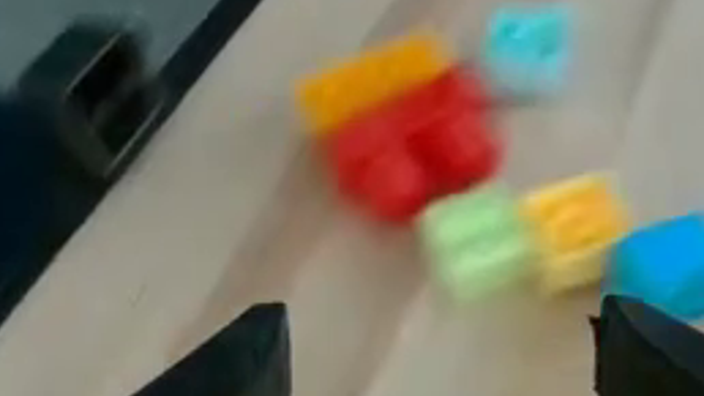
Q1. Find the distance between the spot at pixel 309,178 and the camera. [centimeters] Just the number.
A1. 36.3

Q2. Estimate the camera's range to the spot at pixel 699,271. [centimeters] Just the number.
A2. 27.7

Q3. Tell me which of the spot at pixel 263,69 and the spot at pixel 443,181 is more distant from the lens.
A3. spot at pixel 263,69

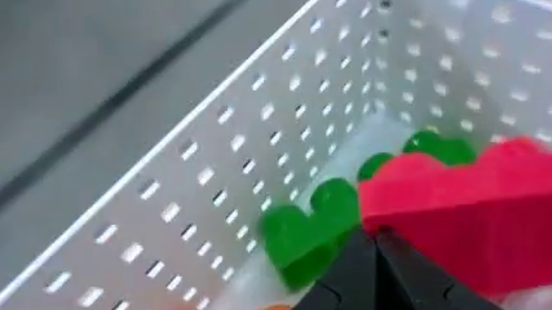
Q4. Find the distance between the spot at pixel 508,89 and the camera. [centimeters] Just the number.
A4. 19.6

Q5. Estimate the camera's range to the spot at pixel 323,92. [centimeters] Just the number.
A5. 22.3

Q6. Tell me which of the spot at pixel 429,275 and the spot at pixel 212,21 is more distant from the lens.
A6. spot at pixel 212,21

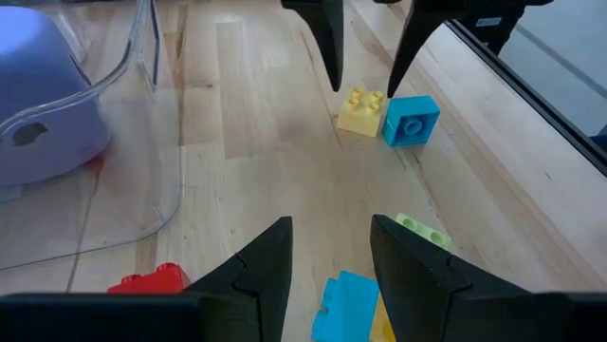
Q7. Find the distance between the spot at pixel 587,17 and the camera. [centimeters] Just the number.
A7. 166.1

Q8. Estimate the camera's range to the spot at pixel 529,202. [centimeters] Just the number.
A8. 20.9

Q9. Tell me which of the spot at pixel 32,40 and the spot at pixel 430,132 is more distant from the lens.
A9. spot at pixel 430,132

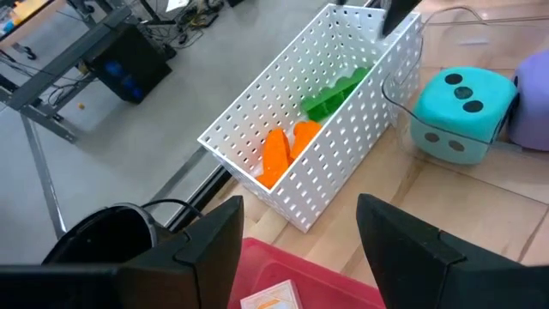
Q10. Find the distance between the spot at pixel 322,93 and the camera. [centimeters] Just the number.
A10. 44.2

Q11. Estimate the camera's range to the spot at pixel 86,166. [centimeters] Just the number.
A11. 227.1

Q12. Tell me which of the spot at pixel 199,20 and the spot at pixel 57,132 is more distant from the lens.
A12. spot at pixel 199,20

